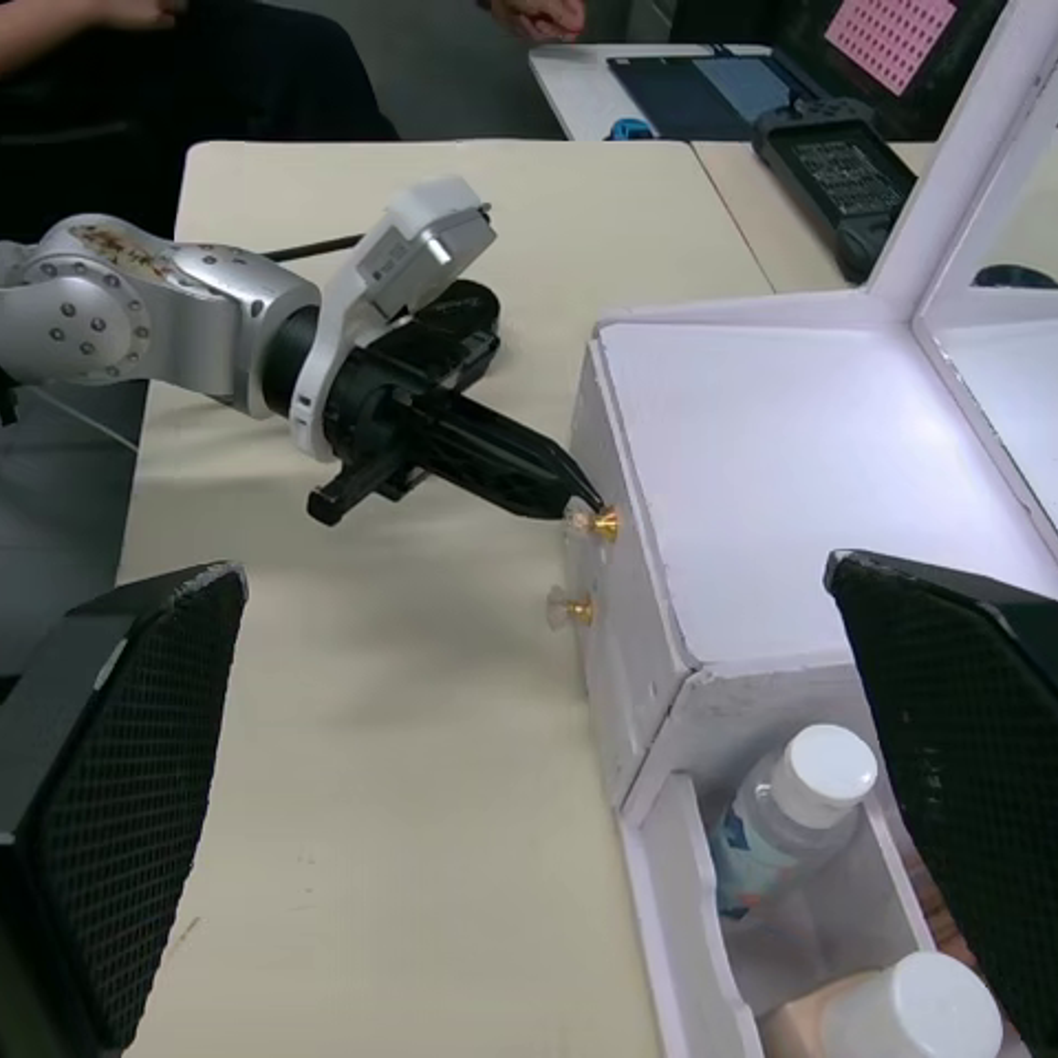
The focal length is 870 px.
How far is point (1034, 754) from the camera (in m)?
0.07
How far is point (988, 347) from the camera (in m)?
0.33
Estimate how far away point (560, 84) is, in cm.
110.0
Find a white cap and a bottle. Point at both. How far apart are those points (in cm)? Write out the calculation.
White cap: at (825, 772), depth: about 22.8 cm
Bottle: at (792, 816), depth: about 23.7 cm
Gap across the image: about 1.6 cm
Depth gap = 23.7 - 22.8 = 0.9 cm
Distance = sqrt(gap across the image^2 + depth gap^2) = sqrt(1.6^2 + 0.9^2) = 1.8 cm
